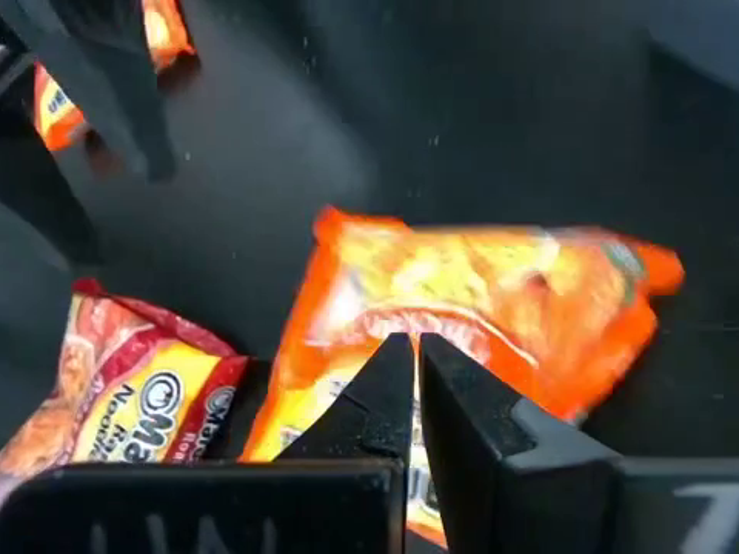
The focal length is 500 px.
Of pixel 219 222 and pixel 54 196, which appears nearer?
pixel 54 196

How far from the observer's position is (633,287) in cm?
15.0

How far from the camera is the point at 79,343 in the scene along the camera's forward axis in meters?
0.265

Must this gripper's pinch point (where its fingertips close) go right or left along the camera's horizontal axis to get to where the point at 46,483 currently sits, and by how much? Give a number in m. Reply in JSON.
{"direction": "left", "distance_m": 0.034}

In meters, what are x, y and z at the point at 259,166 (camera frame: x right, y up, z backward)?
(-0.065, 0.065, -0.296)

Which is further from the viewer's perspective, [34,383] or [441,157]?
[34,383]

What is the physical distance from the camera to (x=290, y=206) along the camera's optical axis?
0.274 meters

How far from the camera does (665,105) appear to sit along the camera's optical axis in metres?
0.196

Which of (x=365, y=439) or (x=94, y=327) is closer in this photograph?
(x=365, y=439)

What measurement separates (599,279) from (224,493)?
140mm

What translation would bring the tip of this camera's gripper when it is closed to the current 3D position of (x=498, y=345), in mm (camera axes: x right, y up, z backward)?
(27, -3, -43)

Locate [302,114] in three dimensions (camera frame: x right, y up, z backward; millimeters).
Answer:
(-39, 96, -295)

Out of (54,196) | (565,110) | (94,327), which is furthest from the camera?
(94,327)

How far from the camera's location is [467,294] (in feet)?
0.534

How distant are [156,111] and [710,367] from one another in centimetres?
18.6

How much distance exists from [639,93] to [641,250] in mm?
74

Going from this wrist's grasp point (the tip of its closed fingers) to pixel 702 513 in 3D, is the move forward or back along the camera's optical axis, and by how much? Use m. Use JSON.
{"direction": "back", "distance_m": 0.074}

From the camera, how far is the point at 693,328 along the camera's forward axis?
6.62 inches

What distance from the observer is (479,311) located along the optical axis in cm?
15.8

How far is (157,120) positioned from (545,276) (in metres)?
0.118

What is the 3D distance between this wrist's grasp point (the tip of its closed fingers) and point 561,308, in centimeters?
6.2

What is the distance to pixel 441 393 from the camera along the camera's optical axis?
0.266 ft

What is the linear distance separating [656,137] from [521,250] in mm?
87

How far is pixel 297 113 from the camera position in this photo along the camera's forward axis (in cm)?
29.6

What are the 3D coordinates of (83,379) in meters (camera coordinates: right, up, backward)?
(-0.147, -0.053, -0.258)

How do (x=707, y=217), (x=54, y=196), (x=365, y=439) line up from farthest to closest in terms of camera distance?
(x=707, y=217) > (x=54, y=196) > (x=365, y=439)

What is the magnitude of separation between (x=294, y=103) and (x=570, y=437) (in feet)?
0.909
